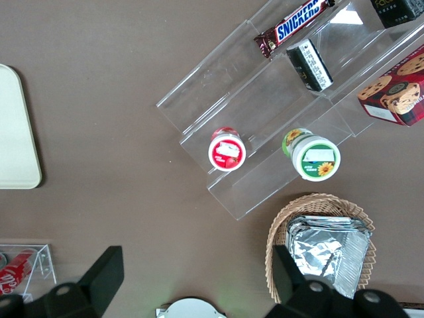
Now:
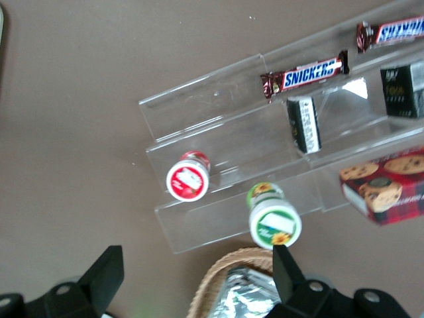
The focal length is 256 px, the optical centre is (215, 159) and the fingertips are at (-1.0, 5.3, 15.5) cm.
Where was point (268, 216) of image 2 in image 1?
[308, 153]
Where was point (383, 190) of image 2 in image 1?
[403, 93]
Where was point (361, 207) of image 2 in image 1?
[387, 116]
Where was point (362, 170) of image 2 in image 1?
[378, 85]
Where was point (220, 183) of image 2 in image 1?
[253, 148]
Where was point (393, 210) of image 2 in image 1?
[417, 107]
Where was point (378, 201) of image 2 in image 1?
[401, 104]
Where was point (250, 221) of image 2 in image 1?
[294, 164]
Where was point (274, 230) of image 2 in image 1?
[317, 163]
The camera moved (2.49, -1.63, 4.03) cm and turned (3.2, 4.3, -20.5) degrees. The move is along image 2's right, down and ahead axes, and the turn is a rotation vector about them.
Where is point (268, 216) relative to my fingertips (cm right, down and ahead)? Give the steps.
Match in image 1: (308, 153)
Lens distortion: small
Without the rotation = (308, 153) rotated by (-3.2, -4.3, 20.5) degrees = (281, 196)
Parallax in y = 196 - 216 = -20 px
Pixels from centre = 196 - 159 = 37 px
Depth = (focal length * move down - pixels from centre * move ahead) / parallax = (256 * (-1.63) - 37 * 4.03) / (-20) = (-417.28 - 149.11) / (-20) = -566.39 / (-20) = 28.3 cm
Right of the camera = (x - centre x) * depth / focal length = (268 - 215) * 28.3 / 256 = 5.9 cm
Down from the camera = (y - centre y) * depth / focal length = (216 - 159) * 28.3 / 256 = 6.3 cm
From the fingertips = (right, down, depth) - fingertips = (5.9, 6.3, 28.3) - (-1.0, 5.3, 15.5) = (6.9, 1.0, 12.8) cm
Is that point where the fingertips would close? no
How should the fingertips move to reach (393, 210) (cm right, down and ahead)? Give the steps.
Match in image 1: (417, 107)
Lens distortion: small
Without the rotation = (417, 107) rotated by (-3.2, -4.3, 20.5) degrees = (390, 190)
Parallax in y = 190 - 210 = -20 px
Pixels from centre = 190 - 159 = 31 px
Depth = (focal length * move down - pixels from centre * move ahead) / parallax = (256 * (-1.63) - 31 * 4.03) / (-20) = (-417.28 - 124.93) / (-20) = -542.21 / (-20) = 27.1 cm
Right of the camera ~ 19.1 cm
Down from the camera ~ 5.5 cm
From the fingertips = (right, down, depth) - fingertips = (19.1, 5.5, 27.1) - (-1.0, 5.3, 15.5) = (20.1, 0.2, 11.6) cm
Is that point where the fingertips would close? no
